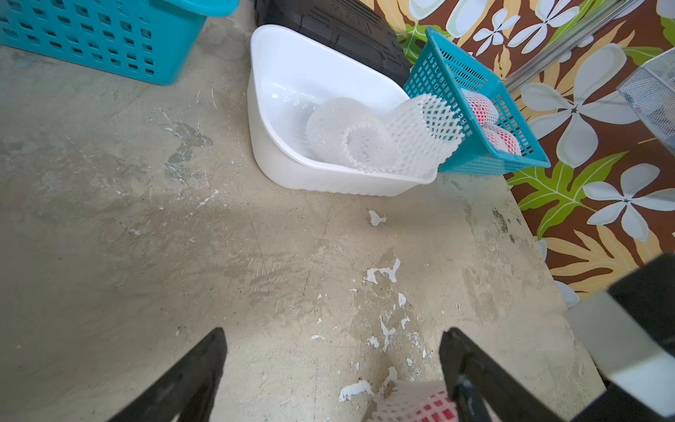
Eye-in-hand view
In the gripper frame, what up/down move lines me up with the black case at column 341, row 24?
up by 153mm
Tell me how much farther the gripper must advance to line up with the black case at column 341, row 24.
334mm
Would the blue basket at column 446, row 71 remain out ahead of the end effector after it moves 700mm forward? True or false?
false
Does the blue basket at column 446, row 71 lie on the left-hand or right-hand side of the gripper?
right
